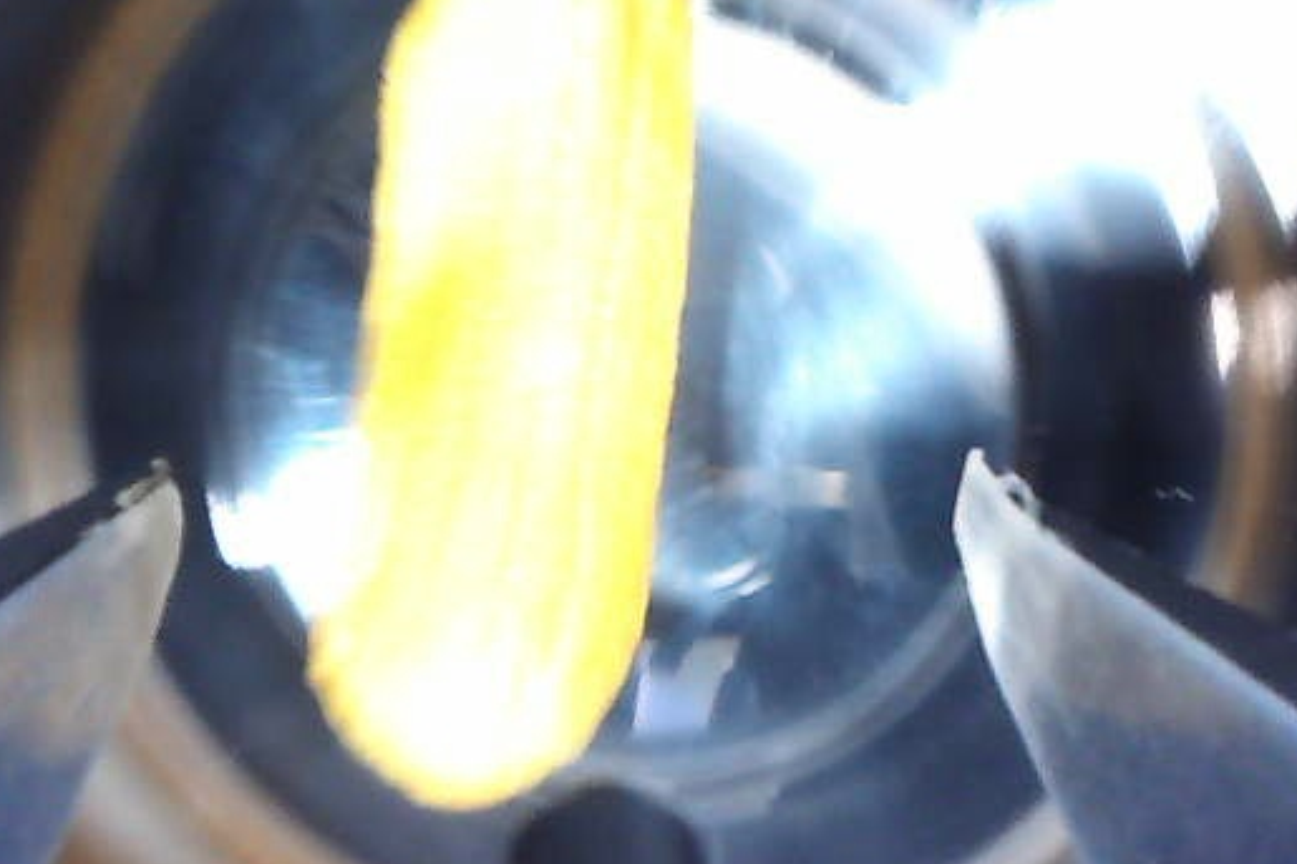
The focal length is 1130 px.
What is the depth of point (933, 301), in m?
0.23
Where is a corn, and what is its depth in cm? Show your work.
Position in the image: (515, 268)
Opposite edges: (368, 278), (681, 318)
Apparent size = √((681 - 368)² + (318 - 278)²) = 316 px
Real size ≈ 4.8 cm
Distance from the camera = focal length × real size / apparent size = 1130 × 4.8 / 316 = 17.2 cm
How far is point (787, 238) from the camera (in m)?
0.23
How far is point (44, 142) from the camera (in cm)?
17.8
